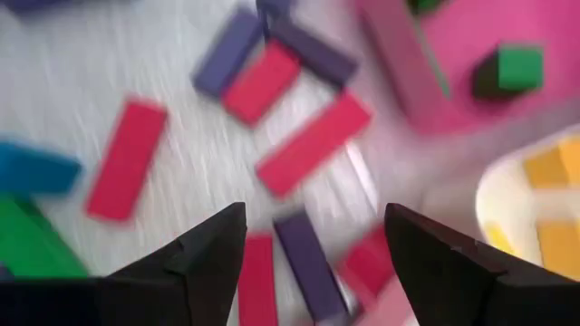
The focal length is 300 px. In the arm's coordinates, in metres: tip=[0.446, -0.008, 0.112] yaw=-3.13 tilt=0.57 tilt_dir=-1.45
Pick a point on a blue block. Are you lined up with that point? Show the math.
Blue block: at (39, 172)
Where the gripper would land: (314, 219)
Offset right in the image ≈ -0.177 m
Offset up in the image ≈ 0.028 m
Image right, in the arm's axes = (cos(yaw), sin(yaw)) = (cos(-3.13), sin(-3.13)) = (-1.000, -0.012)
Image up, in the arm's axes = (-sin(yaw), cos(yaw)) = (0.012, -1.000)
Move = offset right · image right + offset up · image up = -0.177 · (-1.000, -0.012) + 0.028 · (0.012, -1.000) = (0.177, -0.026) m
Goal = tip + move = (0.446, -0.008) + (0.177, -0.026) = (0.623, -0.034) m
Distance to move = √(0.177² + (-0.026)²) = 0.179 m
Lined up (within 0.02 m)? 0.179 ≥ 0.02, so no
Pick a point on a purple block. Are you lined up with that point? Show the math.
Purple block: at (294, 230)
Where the gripper would land: (314, 219)
Offset right in the image ≈ -0.013 m
Offset up in the image ≈ -0.008 m
Image right, in the arm's axes = (cos(yaw), sin(yaw)) = (cos(-3.13), sin(-3.13)) = (-1.000, -0.012)
Image up, in the arm's axes = (-sin(yaw), cos(yaw)) = (0.012, -1.000)
Move = offset right · image right + offset up · image up = -0.013 · (-1.000, -0.012) + (-0.008) · (0.012, -1.000) = (0.013, 0.008) m
Goal = tip + move = (0.446, -0.008) + (0.013, 0.008) = (0.459, 0.000) m
Distance to move = √(0.013² + 0.008²) = 0.015 m
Lined up (within 0.02 m)? 0.015 < 0.02, so yes
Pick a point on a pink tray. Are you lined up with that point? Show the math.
Pink tray: at (469, 25)
Where the gripper would land: (314, 219)
Offset right in the image ≈ 0.129 m
Offset up in the image ≈ 0.153 m
Image right, in the arm's axes = (cos(yaw), sin(yaw)) = (cos(-3.13), sin(-3.13)) = (-1.000, -0.012)
Image up, in the arm's axes = (-sin(yaw), cos(yaw)) = (0.012, -1.000)
Move = offset right · image right + offset up · image up = 0.129 · (-1.000, -0.012) + 0.153 · (0.012, -1.000) = (-0.127, -0.155) m
Goal = tip + move = (0.446, -0.008) + (-0.127, -0.155) = (0.319, -0.163) m
Distance to move = √((-0.127)² + (-0.155)²) = 0.200 m
Lined up (within 0.02 m)? 0.200 ≥ 0.02, so no
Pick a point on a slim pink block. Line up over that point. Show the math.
Slim pink block: at (115, 193)
Where the gripper would land: (314, 219)
Offset right in the image ≈ -0.139 m
Offset up in the image ≈ 0.018 m
Image right, in the arm's axes = (cos(yaw), sin(yaw)) = (cos(-3.13), sin(-3.13)) = (-1.000, -0.012)
Image up, in the arm's axes = (-sin(yaw), cos(yaw)) = (0.012, -1.000)
Move = offset right · image right + offset up · image up = -0.139 · (-1.000, -0.012) + 0.018 · (0.012, -1.000) = (0.139, -0.016) m
Goal = tip + move = (0.446, -0.008) + (0.139, -0.016) = (0.585, -0.024) m
Distance to move = √(0.139² + (-0.016)²) = 0.140 m
Already lined up (within 0.02 m)? 0.140 ≥ 0.02, so no
